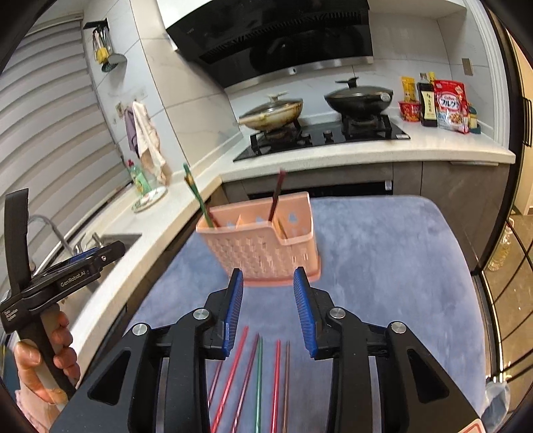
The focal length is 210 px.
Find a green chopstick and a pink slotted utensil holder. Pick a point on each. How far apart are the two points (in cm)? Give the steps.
Green chopstick: pixel (197, 197), depth ≈ 35.4 cm
Pink slotted utensil holder: pixel (263, 248), depth ≈ 32.0 cm
Gap across the image ≈ 14.8 cm
Depth gap = 35.4 - 32.0 = 3.4 cm
Distance = √(gap across the image² + depth gap²) = √(14.8² + 3.4²) = 15.2 cm
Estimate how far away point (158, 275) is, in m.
0.541
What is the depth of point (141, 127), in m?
0.738
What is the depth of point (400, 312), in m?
0.251
